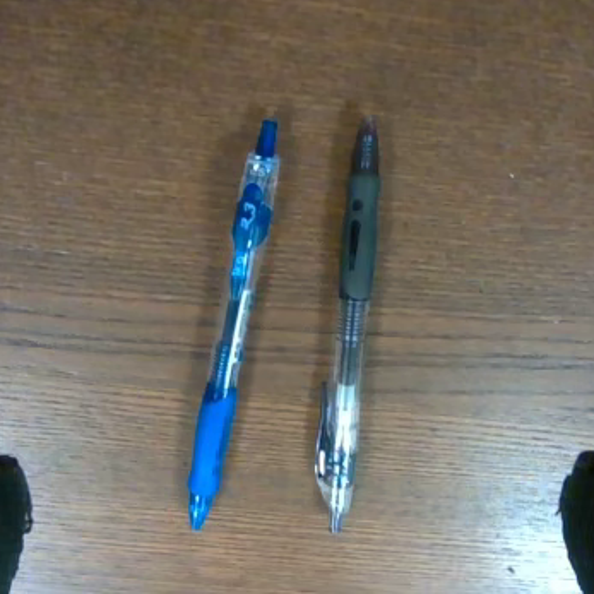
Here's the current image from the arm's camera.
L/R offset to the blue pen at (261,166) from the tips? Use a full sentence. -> The off-center distance of the blue pen at (261,166) from the gripper centerline is 0.5 inches to the left.
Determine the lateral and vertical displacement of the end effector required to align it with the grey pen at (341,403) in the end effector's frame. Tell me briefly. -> It's 0.6 inches to the right and 1.9 inches down.
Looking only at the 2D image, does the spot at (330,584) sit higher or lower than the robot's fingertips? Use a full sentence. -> In the 2D image, the spot at (330,584) appears lower than the robot's fingertips.
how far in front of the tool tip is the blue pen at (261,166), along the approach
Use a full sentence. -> The along-axis distance from the fingertips to the blue pen at (261,166) works out to 3.9 inches.
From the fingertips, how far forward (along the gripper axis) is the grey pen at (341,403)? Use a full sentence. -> Only counting the approach direction, the grey pen at (341,403) is forward of the fingertip plane by 3.3 inches.
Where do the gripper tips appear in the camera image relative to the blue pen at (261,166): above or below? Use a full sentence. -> The gripper tips appear below the blue pen at (261,166) in the camera image.
